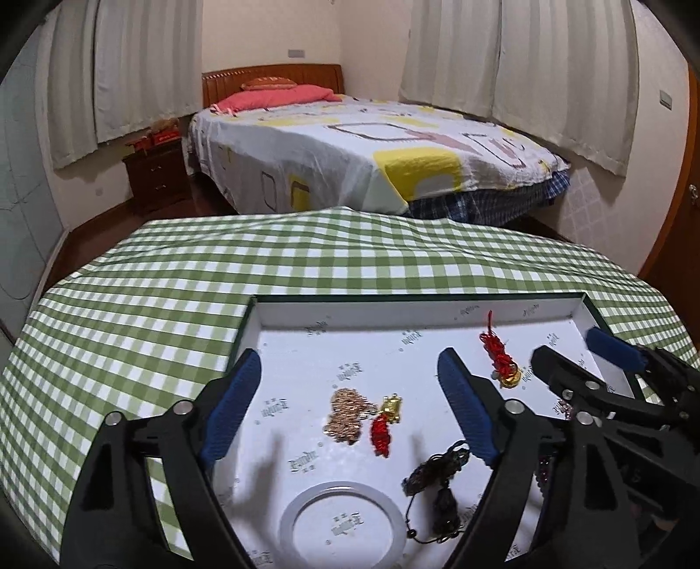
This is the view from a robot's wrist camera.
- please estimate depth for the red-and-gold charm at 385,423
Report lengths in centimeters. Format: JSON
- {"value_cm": 15}
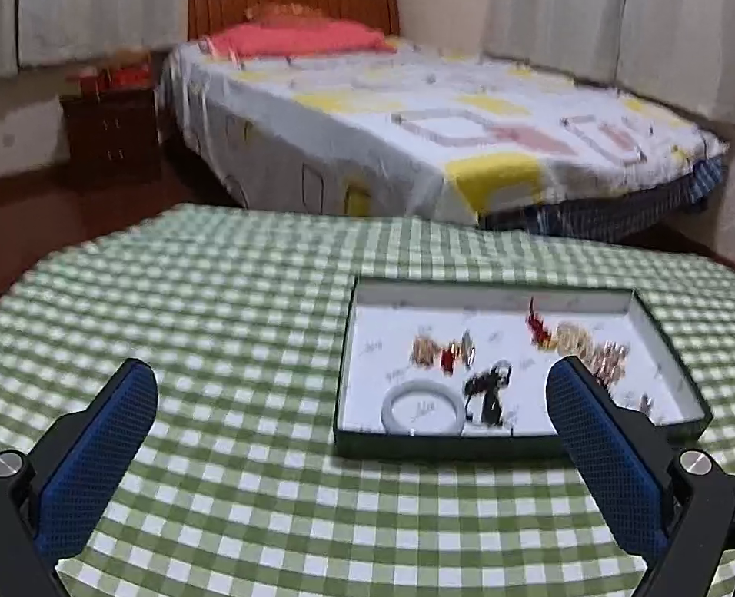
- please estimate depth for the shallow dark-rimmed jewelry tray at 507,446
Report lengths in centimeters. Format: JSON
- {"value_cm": 34}
